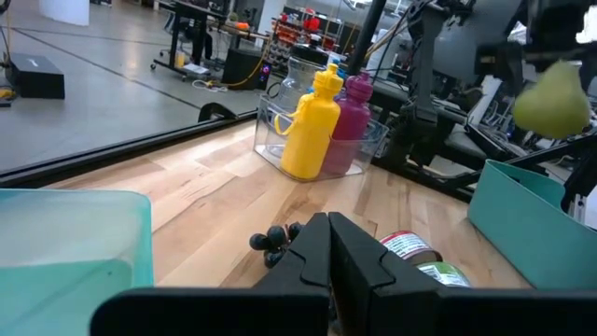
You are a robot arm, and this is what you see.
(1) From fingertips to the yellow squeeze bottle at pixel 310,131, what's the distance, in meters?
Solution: ~0.394m
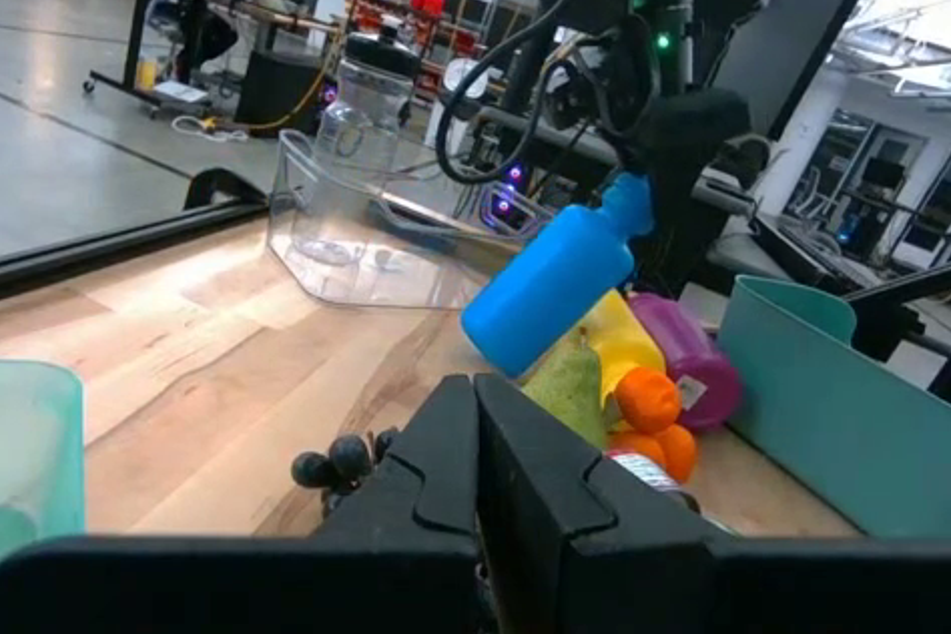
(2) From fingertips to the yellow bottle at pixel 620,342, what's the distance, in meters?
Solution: ~0.409m
